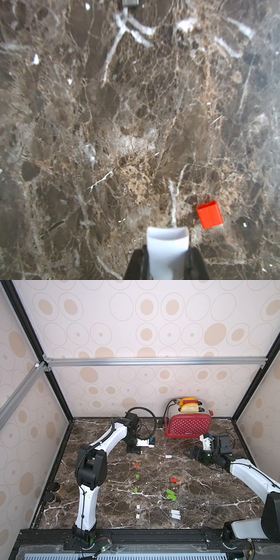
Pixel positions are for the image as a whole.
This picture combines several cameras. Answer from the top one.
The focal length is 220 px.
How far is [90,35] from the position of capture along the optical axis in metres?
0.18

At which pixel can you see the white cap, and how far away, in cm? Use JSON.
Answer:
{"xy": [166, 241], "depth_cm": 8.9}

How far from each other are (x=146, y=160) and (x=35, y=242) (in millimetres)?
121

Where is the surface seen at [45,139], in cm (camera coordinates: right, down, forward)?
(-7.6, -0.1, 19.2)

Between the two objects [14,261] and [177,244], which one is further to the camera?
[14,261]

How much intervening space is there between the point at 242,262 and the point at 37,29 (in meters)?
0.24

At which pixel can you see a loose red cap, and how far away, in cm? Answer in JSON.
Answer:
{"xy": [210, 214], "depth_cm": 16.7}

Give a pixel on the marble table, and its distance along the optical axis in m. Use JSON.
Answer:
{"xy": [26, 127], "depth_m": 0.194}

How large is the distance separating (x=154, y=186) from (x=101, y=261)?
79 mm

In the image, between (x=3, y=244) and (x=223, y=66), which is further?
(x=3, y=244)

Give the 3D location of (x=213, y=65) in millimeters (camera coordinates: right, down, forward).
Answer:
(57, -54, 161)

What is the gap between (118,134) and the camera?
0.593 feet

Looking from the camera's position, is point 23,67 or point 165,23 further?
point 23,67

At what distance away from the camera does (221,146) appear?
0.17m

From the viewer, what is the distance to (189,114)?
0.17m

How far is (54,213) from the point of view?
0.20 m

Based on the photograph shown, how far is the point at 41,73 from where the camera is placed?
18.6 cm

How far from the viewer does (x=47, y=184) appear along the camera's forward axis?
0.647 feet

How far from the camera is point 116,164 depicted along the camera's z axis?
184mm

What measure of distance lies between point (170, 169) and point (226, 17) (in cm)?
11.7
